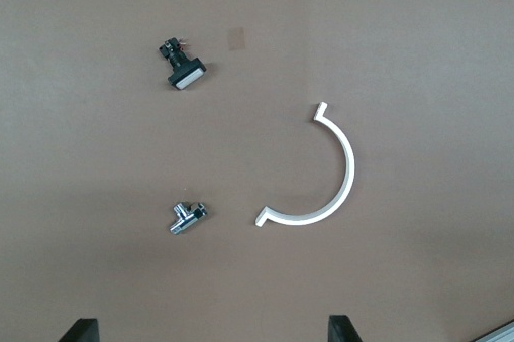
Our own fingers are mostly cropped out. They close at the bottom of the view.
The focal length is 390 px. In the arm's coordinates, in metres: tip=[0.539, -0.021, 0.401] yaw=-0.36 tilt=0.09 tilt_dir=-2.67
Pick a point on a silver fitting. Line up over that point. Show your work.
Silver fitting: at (185, 217)
Where the gripper would land: (251, 177)
Error right in the picture ≈ -0.093 m
Error up in the picture ≈ -0.053 m
Picture right, in the arm's axes = (cos(yaw), sin(yaw)) = (cos(-0.36), sin(-0.36)) = (0.936, -0.352)
Picture up, in the arm's axes = (-sin(yaw), cos(yaw)) = (0.352, 0.936)
Move = error right * picture right + error up * picture up = -0.093 * (0.936, -0.352) + (-0.053) * (0.352, 0.936) = (-0.106, -0.017) m
Target = tip + move = (0.539, -0.021) + (-0.106, -0.017) = (0.433, -0.038) m
Length of the move = sqrt((-0.106)^2 + (-0.017)^2) = 0.107 m
Already lined up (within 0.02 m)? 0.107 >= 0.02, so no
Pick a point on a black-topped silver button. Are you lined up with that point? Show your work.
Black-topped silver button: at (182, 68)
Where the gripper would land: (251, 177)
Error right in the picture ≈ -0.088 m
Error up in the picture ≈ 0.151 m
Picture right, in the arm's axes = (cos(yaw), sin(yaw)) = (cos(-0.36), sin(-0.36)) = (0.936, -0.352)
Picture up, in the arm's axes = (-sin(yaw), cos(yaw)) = (0.352, 0.936)
Move = error right * picture right + error up * picture up = -0.088 * (0.936, -0.352) + 0.151 * (0.352, 0.936) = (-0.029, 0.172) m
Target = tip + move = (0.539, -0.021) + (-0.029, 0.172) = (0.510, 0.151) m
Length of the move = sqrt((-0.029)^2 + 0.172^2) = 0.174 m
Lined up (within 0.02 m)? 0.174 >= 0.02, so no
